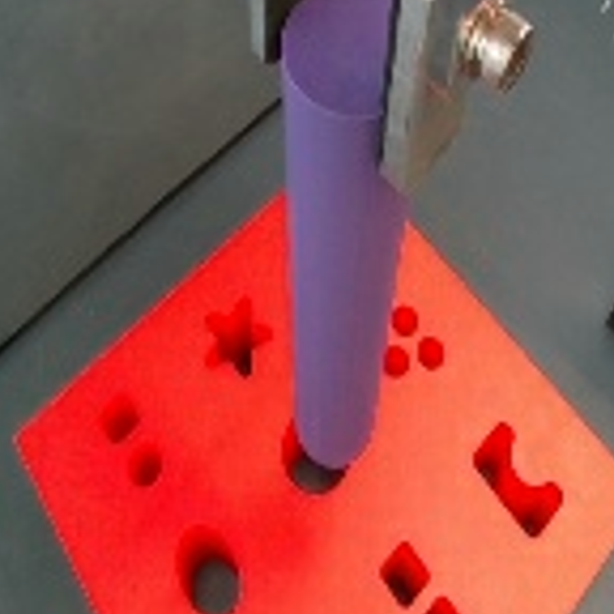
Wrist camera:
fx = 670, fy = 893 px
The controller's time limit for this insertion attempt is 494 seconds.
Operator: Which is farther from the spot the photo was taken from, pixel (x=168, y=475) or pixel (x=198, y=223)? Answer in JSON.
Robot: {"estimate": "pixel (x=198, y=223)"}
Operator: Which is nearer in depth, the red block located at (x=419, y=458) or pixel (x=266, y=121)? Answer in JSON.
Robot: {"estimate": "red block located at (x=419, y=458)"}
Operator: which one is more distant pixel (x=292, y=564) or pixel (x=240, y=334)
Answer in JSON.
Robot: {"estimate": "pixel (x=240, y=334)"}
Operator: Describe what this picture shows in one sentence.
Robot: A gripper holds a long purple cylinder upright over a round hole in a red board that has several differently shaped cutouts.
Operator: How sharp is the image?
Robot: The image is somewhat soft and low in resolution.
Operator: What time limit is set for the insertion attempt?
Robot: 494 seconds
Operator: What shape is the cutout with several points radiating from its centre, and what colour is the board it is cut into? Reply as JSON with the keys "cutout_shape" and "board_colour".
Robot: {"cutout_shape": "star", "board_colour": "red"}
